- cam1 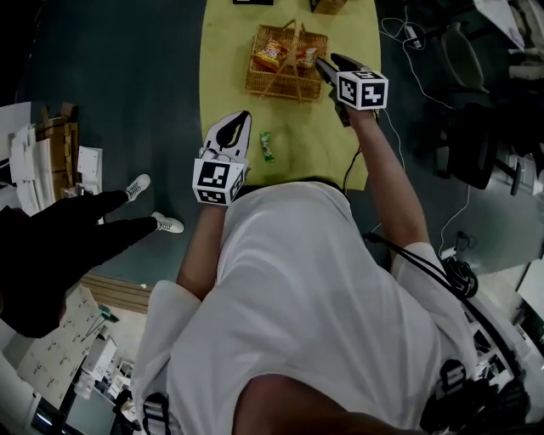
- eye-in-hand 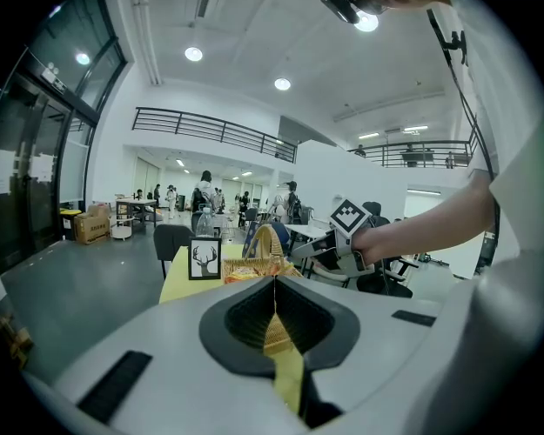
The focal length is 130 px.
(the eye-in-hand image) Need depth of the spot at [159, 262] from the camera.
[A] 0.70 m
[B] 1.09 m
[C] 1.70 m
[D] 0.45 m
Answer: C
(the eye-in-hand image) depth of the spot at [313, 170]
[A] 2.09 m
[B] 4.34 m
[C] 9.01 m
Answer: B
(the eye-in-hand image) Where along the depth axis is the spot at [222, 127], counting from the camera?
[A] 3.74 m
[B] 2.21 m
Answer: A
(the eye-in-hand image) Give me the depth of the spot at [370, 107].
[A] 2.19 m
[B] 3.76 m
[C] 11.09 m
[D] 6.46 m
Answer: B
